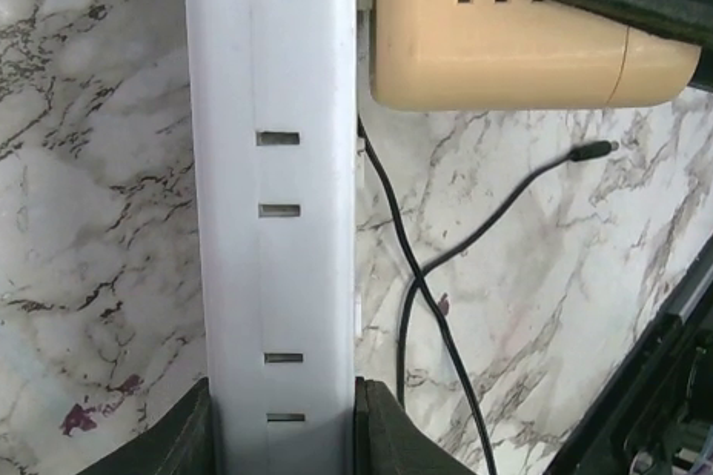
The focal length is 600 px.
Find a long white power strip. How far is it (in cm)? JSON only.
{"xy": [269, 6], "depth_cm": 10.2}
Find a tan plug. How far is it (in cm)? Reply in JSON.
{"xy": [463, 34], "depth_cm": 10.8}
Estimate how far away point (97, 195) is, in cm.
16.0
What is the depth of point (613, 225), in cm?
33.6
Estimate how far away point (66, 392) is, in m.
0.164
